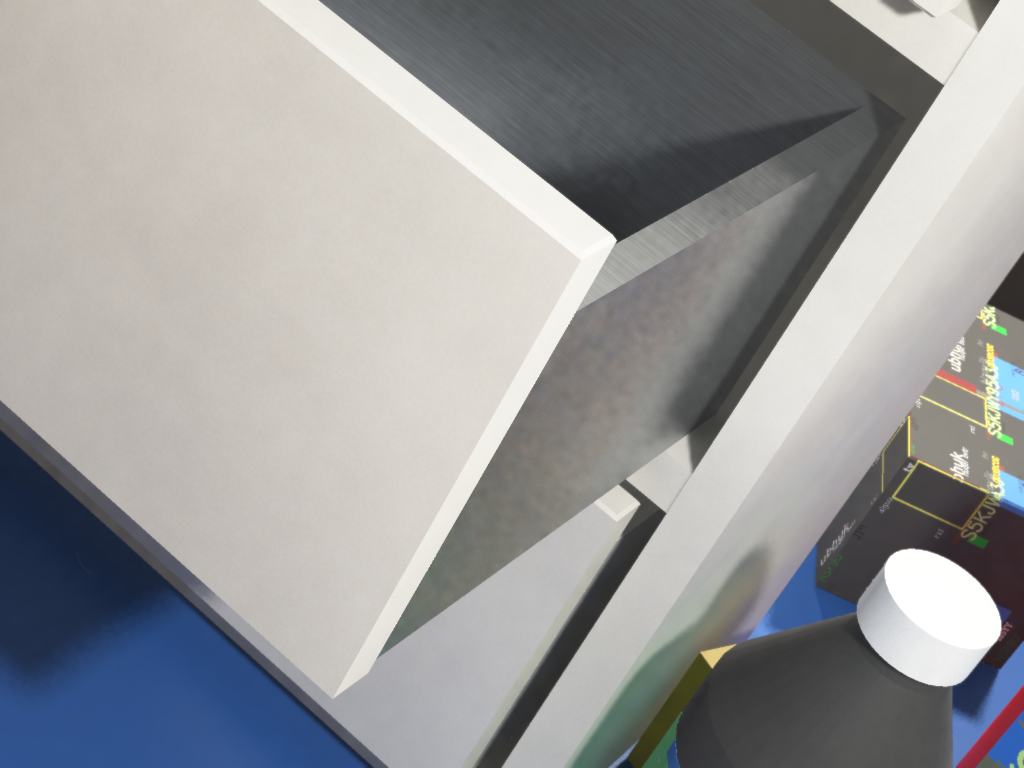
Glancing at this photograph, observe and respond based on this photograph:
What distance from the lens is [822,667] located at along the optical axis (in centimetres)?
52.7

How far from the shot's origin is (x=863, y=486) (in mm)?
796

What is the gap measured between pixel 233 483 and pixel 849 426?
225 millimetres

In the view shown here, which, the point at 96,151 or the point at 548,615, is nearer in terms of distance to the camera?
the point at 96,151

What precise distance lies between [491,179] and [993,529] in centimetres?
43.0

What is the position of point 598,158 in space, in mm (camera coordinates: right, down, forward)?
(21, -56, 566)

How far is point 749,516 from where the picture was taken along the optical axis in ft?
1.89

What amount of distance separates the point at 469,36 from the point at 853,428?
0.497 feet

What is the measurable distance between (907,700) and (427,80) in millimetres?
198

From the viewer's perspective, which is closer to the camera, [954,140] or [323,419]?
[323,419]

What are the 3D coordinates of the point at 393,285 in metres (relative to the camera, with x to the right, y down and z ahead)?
(-0.021, -0.017, 0.405)

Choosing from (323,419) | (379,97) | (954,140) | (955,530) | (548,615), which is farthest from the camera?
(955,530)

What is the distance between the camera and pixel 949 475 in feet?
2.51

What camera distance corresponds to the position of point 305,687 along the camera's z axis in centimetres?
63.5

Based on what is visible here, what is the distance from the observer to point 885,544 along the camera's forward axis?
0.79 meters

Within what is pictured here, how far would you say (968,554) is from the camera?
782mm

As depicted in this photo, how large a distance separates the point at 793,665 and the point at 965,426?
0.919 ft

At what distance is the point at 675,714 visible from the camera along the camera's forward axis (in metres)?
0.68

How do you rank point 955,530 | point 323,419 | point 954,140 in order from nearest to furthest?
point 323,419 → point 954,140 → point 955,530

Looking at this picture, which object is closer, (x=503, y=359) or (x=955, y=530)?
(x=503, y=359)

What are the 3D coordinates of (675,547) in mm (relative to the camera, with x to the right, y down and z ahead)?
(40, 40, 567)

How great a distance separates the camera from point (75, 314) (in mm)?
450
